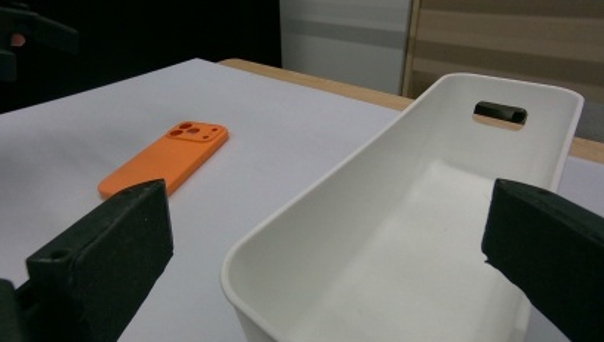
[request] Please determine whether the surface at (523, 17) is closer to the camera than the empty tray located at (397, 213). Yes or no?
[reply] no
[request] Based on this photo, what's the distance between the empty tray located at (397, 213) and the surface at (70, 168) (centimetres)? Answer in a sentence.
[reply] The direct distance between the empty tray located at (397, 213) and the surface at (70, 168) works out to 36.1 cm.
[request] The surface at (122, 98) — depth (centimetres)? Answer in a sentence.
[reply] In this image, the depth of the surface at (122, 98) is roughly 54.0 cm.
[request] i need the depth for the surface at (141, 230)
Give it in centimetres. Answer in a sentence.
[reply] Seen from the camera, the surface at (141, 230) lies at a depth of 7.5 cm.
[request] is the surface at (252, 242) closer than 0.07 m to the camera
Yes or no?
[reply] no
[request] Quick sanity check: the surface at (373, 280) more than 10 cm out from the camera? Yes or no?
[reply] yes
